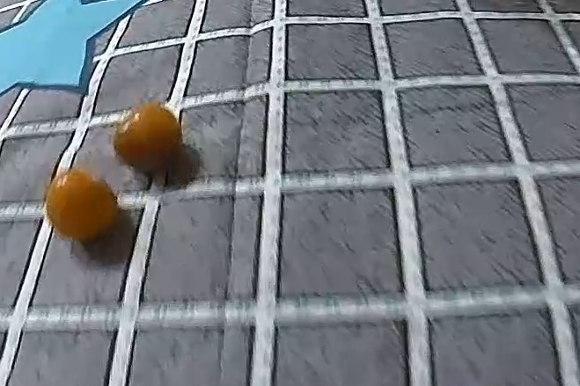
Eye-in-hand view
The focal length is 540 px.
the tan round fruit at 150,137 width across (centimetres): 2
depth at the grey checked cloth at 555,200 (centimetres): 14
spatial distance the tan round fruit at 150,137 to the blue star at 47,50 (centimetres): 12
